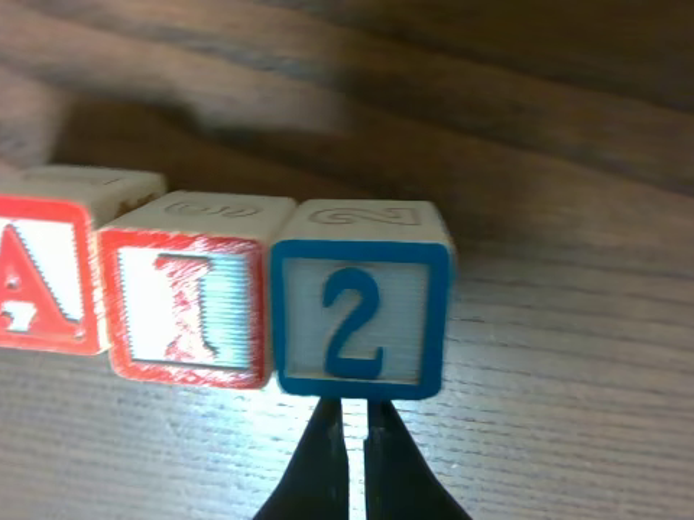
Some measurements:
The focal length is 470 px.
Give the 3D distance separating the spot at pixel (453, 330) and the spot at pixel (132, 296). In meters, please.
~0.070 meters
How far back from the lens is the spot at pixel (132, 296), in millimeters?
~81 millimeters
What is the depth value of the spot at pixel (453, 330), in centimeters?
~11.2 centimeters
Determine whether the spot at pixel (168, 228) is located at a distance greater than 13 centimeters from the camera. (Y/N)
N
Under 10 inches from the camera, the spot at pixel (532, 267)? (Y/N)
Y
